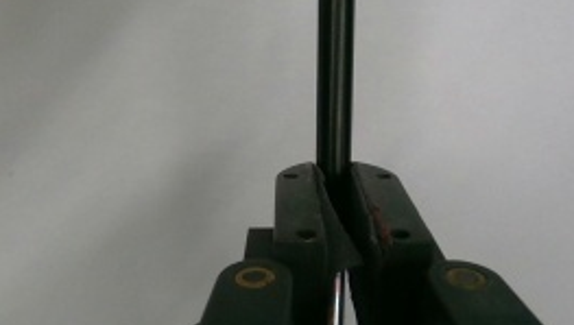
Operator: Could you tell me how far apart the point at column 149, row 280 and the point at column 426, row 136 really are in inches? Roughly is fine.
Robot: around 4 inches
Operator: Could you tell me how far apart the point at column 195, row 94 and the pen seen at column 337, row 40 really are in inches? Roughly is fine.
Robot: around 3 inches
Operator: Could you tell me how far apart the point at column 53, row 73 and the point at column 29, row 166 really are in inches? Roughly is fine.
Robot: around 1 inch
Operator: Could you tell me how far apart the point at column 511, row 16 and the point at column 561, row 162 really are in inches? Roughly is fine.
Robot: around 2 inches
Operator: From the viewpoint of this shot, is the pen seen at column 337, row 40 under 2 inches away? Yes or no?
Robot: no
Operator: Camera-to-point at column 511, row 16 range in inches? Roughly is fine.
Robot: around 6 inches
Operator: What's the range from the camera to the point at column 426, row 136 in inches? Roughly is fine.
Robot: around 6 inches
